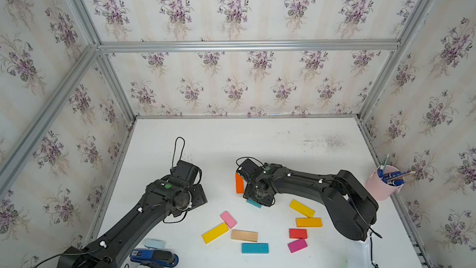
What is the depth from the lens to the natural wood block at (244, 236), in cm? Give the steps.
Actual span ~ 9.4 cm
Edges: (231, 234), (257, 237)
Span in the image = sqrt((257 - 231)**2 + (237 - 234)**2) = 26 px
Focal length ~ 240 px
Depth = focal length * actual span / span in the image = 240 * 9.4 / 26 = 86.8 cm
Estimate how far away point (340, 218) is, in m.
0.51
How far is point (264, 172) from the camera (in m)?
0.70
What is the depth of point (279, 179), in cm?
64.6
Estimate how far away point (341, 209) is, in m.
0.50
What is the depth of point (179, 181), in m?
0.65
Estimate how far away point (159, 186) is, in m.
0.59
